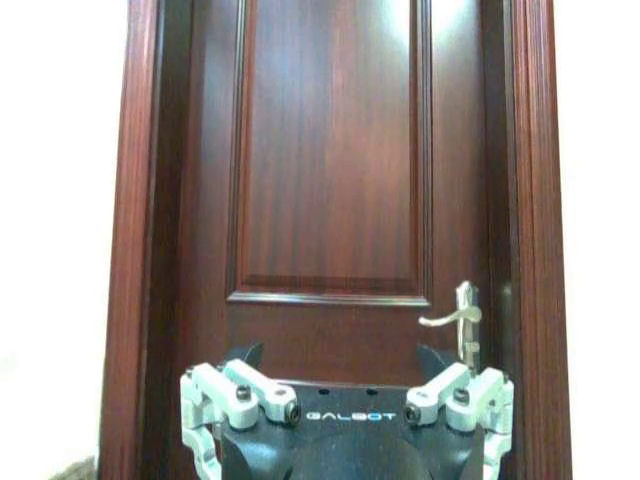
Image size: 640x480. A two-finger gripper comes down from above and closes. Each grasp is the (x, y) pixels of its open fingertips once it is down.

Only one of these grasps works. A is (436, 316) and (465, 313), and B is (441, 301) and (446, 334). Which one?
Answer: B

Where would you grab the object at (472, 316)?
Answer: [[446, 305], [448, 327]]

